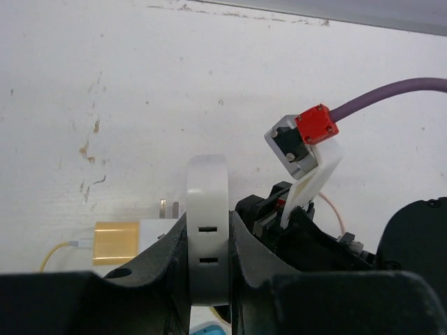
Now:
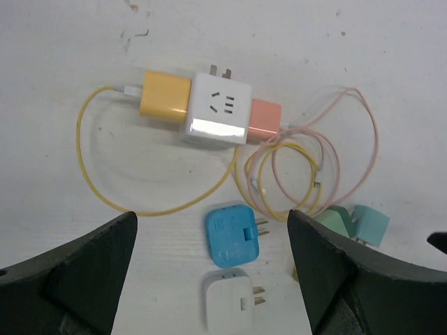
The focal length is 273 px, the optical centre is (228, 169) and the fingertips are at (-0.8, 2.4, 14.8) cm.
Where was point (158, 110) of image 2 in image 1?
[109, 259]
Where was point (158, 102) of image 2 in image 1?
[108, 252]
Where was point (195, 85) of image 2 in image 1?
[140, 230]
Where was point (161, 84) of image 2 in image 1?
[110, 234]
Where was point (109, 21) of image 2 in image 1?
[69, 176]
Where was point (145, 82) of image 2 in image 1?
[95, 235]
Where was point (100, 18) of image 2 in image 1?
[61, 175]
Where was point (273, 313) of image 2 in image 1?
out of view
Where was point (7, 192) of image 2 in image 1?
out of view
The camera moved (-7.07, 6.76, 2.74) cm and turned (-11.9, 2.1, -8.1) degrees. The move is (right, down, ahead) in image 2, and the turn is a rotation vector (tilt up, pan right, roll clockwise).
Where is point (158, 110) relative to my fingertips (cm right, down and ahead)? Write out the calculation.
In image 1: (109, 259)
Lens distortion: small
Without the rotation = (109, 259) rotated by (11.9, -2.1, 8.1) degrees = (94, 183)
Shift in y = 183 - 110 = 73 px
Pixels from centre = 183 - 169 = 14 px
Depth = (focal length × move down - pixels from centre × move ahead) / shift = (273 × 6.76 - 14 × 2.74) / 73 = (1845.48 - 38.36) / 73 = 1807.12 / 73 = 24.8 cm
Right of the camera = (x - centre x) × depth / focal length = (158 - 228) × 24.8 / 273 = -6.4 cm
Down from the camera = (y - centre y) × depth / focal length = (110 - 169) × 24.8 / 273 = -5.4 cm
From the fingertips = (right, down, depth) - fingertips = (-6.4, -5.4, 24.8) - (-0.8, 2.4, 14.8) = (-5.6, -7.8, 10.0) cm
Would the fingertips close on that exact spot? no
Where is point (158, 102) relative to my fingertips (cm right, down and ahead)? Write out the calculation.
In image 1: (108, 252)
Lens distortion: small
Without the rotation = (108, 252) rotated by (11.9, -2.1, 8.1) degrees = (94, 176)
Shift in y = 176 - 102 = 74 px
Pixels from centre = 176 - 169 = 7 px
Depth = (focal length × move down - pixels from centre × move ahead) / shift = (273 × 6.76 - 7 × 2.74) / 74 = (1845.48 - 19.18) / 74 = 1826.3 / 74 = 24.7 cm
Right of the camera = (x - centre x) × depth / focal length = (158 - 228) × 24.7 / 273 = -6.3 cm
Down from the camera = (y - centre y) × depth / focal length = (102 - 169) × 24.7 / 273 = -6.1 cm
From the fingertips = (right, down, depth) - fingertips = (-6.3, -6.1, 24.7) - (-0.8, 2.4, 14.8) = (-5.5, -8.5, 9.9) cm
Would the fingertips close on that exact spot? no
